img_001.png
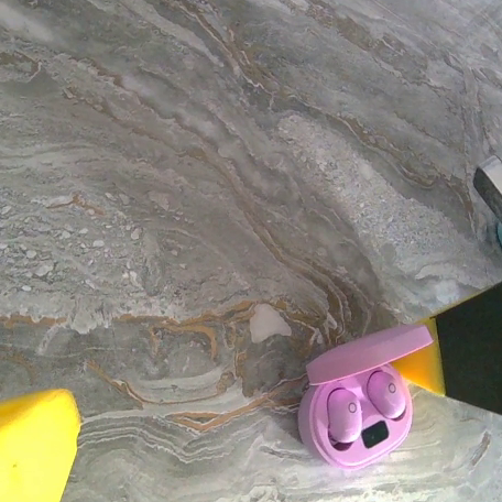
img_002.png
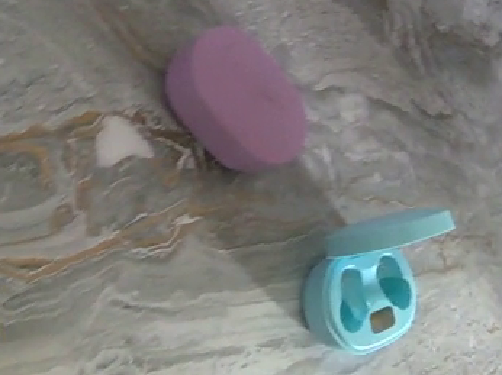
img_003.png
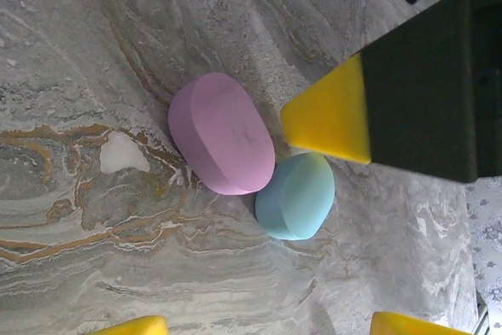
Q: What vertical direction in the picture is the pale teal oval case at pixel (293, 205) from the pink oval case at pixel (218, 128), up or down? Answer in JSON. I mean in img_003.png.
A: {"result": "down"}
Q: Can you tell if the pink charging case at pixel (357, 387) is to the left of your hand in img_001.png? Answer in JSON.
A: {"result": false}
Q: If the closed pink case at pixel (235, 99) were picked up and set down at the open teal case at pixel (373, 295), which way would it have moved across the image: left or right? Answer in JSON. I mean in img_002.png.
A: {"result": "right"}
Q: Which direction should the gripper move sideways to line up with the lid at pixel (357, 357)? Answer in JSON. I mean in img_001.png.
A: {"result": "right"}
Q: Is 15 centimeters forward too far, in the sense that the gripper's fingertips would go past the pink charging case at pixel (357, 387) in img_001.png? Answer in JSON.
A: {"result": true}
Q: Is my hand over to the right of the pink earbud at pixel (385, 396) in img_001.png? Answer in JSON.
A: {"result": false}
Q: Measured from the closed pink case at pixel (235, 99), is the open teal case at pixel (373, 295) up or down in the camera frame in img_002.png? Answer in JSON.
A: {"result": "down"}
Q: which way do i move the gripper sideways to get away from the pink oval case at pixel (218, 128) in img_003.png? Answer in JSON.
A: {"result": "right"}
